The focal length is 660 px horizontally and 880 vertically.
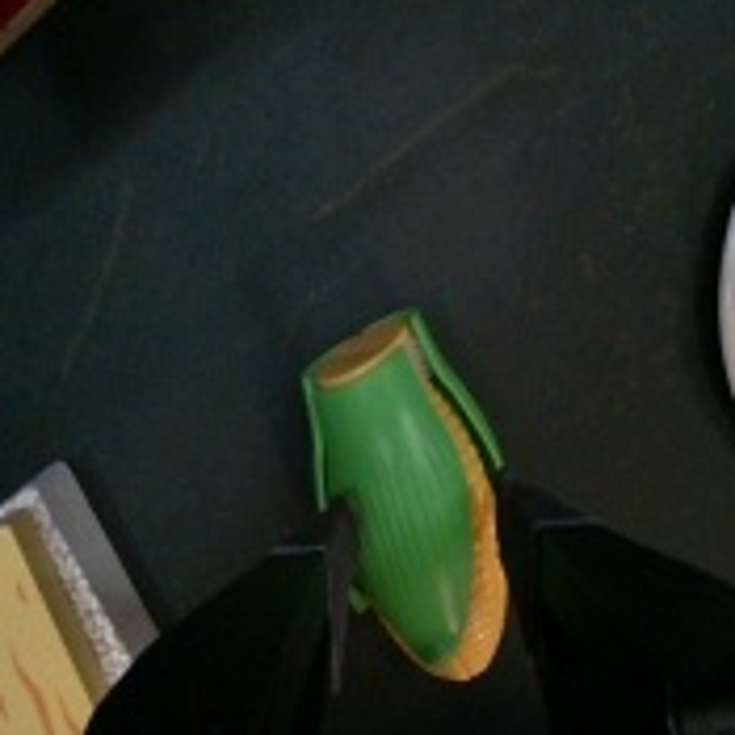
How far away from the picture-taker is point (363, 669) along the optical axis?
0.206 m

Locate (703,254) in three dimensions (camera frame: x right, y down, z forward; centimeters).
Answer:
(10.1, -2.6, 19.2)

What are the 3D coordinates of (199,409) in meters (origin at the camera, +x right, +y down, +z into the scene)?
(-0.048, 0.009, 0.194)

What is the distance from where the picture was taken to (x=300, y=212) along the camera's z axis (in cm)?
18.8

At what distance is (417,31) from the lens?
0.600ft

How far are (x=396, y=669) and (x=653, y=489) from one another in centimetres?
9.2

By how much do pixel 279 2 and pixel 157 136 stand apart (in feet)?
0.140

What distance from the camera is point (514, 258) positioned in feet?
0.626

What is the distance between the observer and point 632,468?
7.87 inches

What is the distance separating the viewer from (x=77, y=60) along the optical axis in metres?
0.182

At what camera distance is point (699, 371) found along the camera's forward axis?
19.7 centimetres

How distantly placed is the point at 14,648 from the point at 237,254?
0.095 metres

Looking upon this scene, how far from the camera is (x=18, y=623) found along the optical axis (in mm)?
166

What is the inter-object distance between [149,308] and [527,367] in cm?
11.0

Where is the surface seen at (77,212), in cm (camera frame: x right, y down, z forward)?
(-7.9, -3.2, 18.7)

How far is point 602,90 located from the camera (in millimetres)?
186

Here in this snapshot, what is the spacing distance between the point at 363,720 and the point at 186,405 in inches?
3.67

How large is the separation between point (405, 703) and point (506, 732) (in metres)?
0.035
